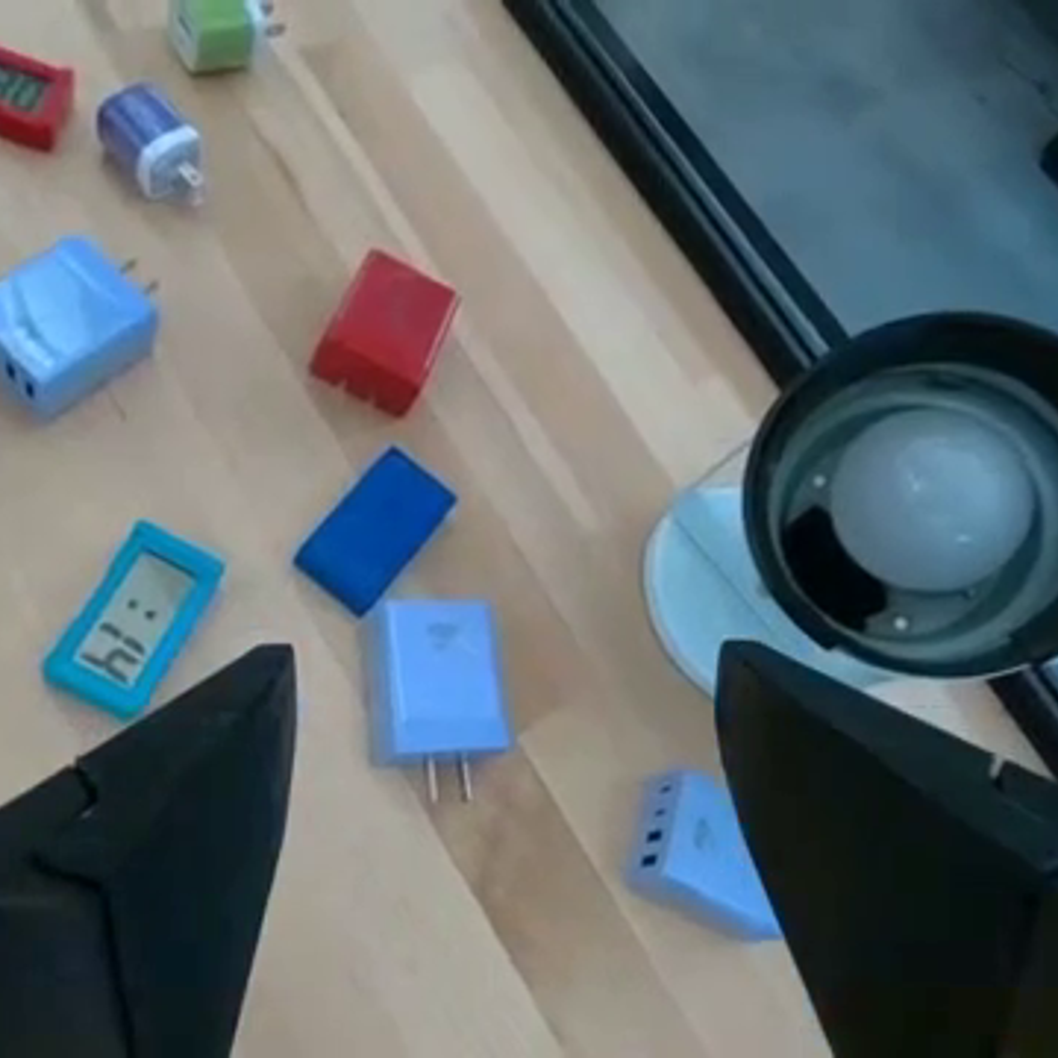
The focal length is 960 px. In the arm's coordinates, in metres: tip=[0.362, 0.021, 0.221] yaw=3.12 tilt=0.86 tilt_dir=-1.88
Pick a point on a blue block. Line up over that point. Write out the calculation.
Blue block: at (357, 553)
Going straight down, the gripper lands at: (228, 879)
Error right in the image ≈ 0.035 m
Error up in the image ≈ 0.116 m
Image right, in the arm's axes = (cos(yaw), sin(yaw)) = (cos(3.12), sin(3.12)) = (-1.000, 0.022)
Image up, in the arm's axes = (-sin(yaw), cos(yaw)) = (-0.022, -1.000)
Move = error right * image right + error up * image up = 0.035 * (-1.000, 0.022) + 0.116 * (-0.022, -1.000) = (-0.038, -0.115) m
Goal = tip + move = (0.362, 0.021) + (-0.038, -0.115) = (0.324, -0.094) m
Distance to move = sqrt((-0.038)^2 + (-0.115)^2) = 0.121 m
Lined up already (within 0.02 m)? 0.121 >= 0.02, so no
